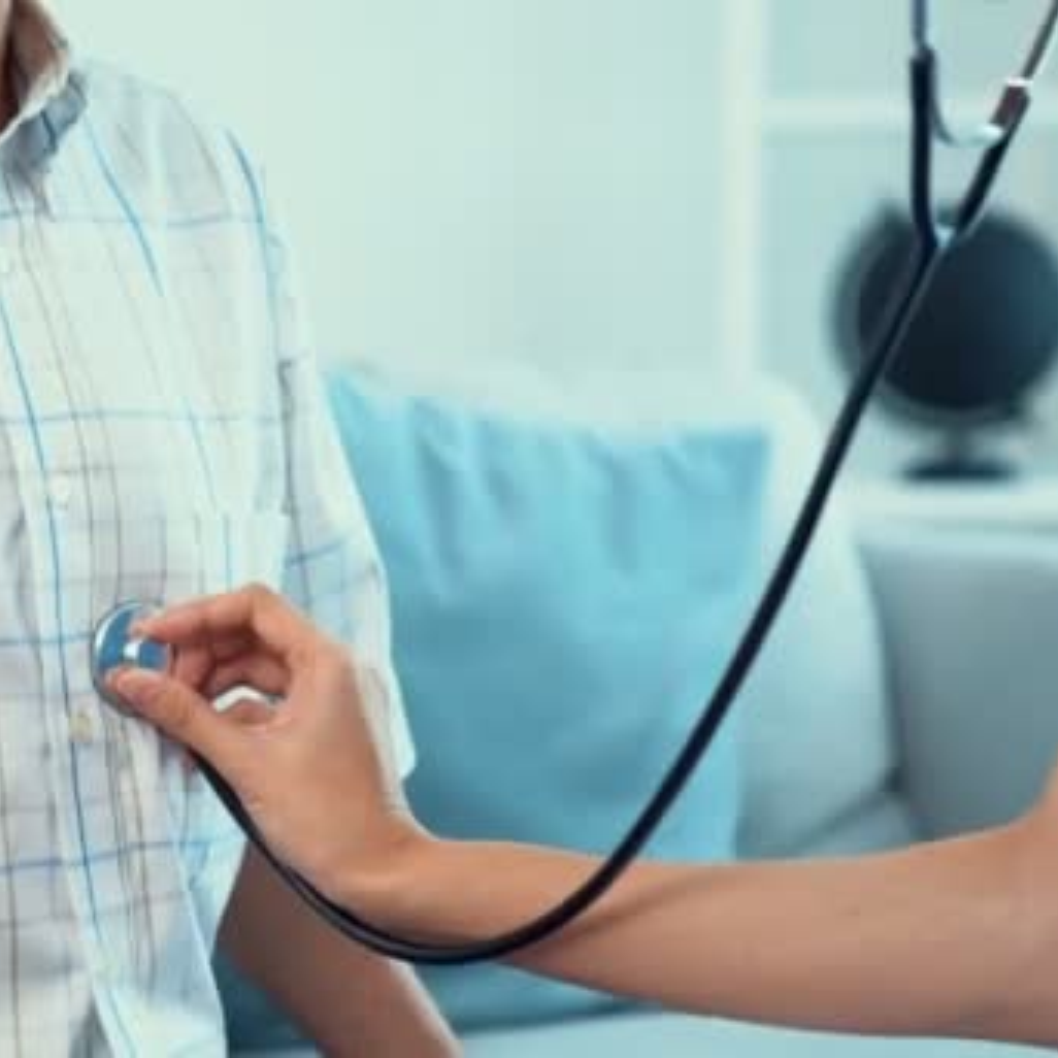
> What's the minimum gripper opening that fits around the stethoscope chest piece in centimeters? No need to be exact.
5 centimeters
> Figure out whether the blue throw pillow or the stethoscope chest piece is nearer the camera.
the stethoscope chest piece
